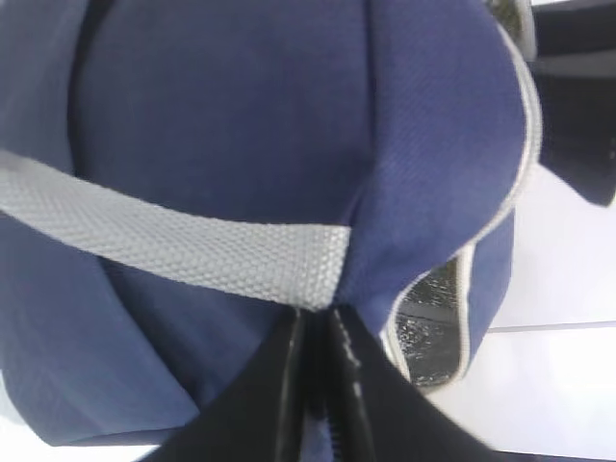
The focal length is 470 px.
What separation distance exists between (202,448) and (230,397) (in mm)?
14

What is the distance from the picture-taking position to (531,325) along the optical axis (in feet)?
2.63

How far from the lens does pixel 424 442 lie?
0.06m

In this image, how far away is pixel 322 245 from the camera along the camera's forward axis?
101mm

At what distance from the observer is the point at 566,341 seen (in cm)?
78.7

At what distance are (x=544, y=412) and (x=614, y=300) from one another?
0.26 m

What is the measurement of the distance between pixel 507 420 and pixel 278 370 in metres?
0.95

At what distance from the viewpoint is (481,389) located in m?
0.88

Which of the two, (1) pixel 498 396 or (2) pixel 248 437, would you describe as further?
(1) pixel 498 396

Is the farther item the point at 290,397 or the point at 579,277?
the point at 579,277

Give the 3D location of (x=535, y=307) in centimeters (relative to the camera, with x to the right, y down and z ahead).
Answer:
(37.5, 15.2, 78.8)

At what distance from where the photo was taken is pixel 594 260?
0.72 metres

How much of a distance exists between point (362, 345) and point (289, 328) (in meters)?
0.02

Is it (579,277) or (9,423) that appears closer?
(9,423)

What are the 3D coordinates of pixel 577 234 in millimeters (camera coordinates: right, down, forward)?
(406, 29, 719)

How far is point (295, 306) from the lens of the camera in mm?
102

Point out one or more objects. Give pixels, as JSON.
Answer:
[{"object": "grey webbing handle", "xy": [193, 245]}]

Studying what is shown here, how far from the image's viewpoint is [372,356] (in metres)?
0.09
